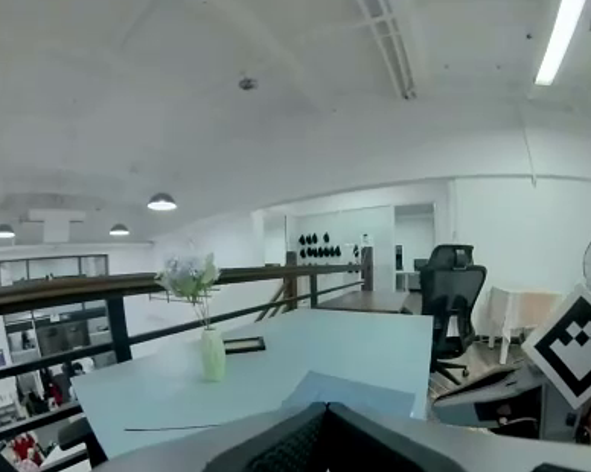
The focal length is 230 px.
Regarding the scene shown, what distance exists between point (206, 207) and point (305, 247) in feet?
7.268

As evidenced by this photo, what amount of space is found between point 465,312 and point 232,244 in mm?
4206

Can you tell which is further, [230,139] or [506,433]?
[230,139]

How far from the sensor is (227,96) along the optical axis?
3146 mm

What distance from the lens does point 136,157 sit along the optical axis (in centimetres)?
386.0

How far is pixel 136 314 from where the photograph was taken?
4.814 meters

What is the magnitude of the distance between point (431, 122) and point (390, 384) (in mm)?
3391

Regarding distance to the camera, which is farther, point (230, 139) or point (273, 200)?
point (230, 139)

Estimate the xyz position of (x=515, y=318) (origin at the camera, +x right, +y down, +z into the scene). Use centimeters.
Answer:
(201.9, 66.0, 145.7)

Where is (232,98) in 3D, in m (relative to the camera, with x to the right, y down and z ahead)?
(-0.917, -1.991, 3.203)

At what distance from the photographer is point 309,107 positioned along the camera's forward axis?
3.559 m

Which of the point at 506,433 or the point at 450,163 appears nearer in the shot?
the point at 506,433

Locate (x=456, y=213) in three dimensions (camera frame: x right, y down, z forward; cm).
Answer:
(200.5, -36.7, 255.2)

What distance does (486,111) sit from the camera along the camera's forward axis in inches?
93.55

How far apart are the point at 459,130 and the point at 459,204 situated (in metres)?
0.998

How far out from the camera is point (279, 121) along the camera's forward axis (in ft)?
12.806

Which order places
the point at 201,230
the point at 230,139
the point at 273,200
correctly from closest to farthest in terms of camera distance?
1. the point at 273,200
2. the point at 230,139
3. the point at 201,230

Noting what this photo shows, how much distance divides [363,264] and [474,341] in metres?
1.813

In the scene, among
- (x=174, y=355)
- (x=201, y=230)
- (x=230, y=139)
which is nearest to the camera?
(x=174, y=355)

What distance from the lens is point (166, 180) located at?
16.228ft

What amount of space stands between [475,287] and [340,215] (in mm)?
3597

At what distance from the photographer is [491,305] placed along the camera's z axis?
76.17 inches

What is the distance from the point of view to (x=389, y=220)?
431.4cm
